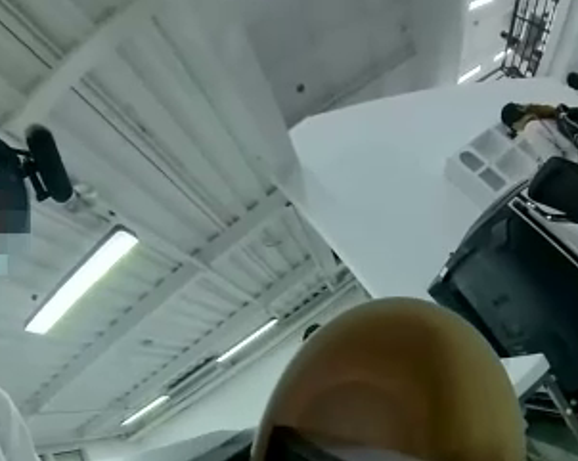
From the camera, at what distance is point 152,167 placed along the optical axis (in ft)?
6.332

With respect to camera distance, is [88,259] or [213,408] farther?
[213,408]

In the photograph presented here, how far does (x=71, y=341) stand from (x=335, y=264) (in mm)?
3719

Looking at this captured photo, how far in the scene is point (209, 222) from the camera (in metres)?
2.647

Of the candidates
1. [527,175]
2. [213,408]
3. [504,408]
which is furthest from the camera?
[213,408]

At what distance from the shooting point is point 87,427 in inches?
141.87

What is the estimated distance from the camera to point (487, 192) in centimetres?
247.6

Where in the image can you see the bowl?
(402, 379)

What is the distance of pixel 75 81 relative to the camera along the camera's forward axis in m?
1.168

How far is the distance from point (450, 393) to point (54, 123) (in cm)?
197.0

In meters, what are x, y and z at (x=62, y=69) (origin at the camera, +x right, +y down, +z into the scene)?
(-1.036, -0.811, 1.097)

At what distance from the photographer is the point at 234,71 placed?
1.559m

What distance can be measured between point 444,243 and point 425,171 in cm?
82.5

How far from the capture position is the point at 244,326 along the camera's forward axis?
4362 millimetres

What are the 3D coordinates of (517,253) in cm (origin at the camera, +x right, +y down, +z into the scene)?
(105.9, 6.6, 116.7)

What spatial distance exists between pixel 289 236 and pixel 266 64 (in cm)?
329.1

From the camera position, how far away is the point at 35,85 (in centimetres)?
115.8

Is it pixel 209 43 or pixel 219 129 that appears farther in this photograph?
pixel 219 129
